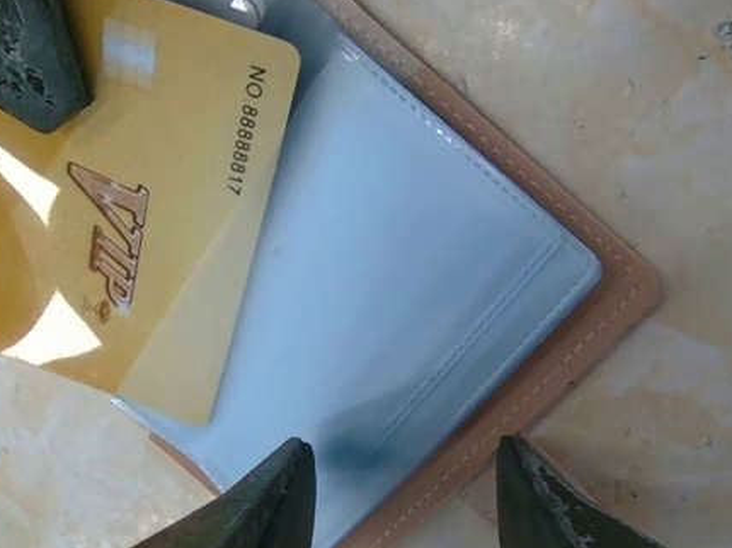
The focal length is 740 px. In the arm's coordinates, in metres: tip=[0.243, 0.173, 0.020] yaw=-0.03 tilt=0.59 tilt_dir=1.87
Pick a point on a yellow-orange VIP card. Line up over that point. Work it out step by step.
Yellow-orange VIP card: at (125, 196)
Spot straight below the gripper: (404, 452)
Offset right in the image ≈ -0.052 m
Offset up in the image ≈ 0.050 m
Image right, in the arm's axes = (cos(yaw), sin(yaw)) = (cos(-0.03), sin(-0.03)) = (1.000, -0.030)
Image up, in the arm's axes = (-sin(yaw), cos(yaw)) = (0.030, 1.000)
Move = offset right * image right + offset up * image up = -0.052 * (1.000, -0.030) + 0.050 * (0.030, 1.000) = (-0.050, 0.052) m
New position = tip + move = (0.243, 0.173) + (-0.050, 0.052) = (0.193, 0.225) m
Distance to move = sqrt((-0.050)^2 + 0.052^2) = 0.072 m
Lined up to begin with (within 0.02 m)? 0.072 >= 0.02, so no
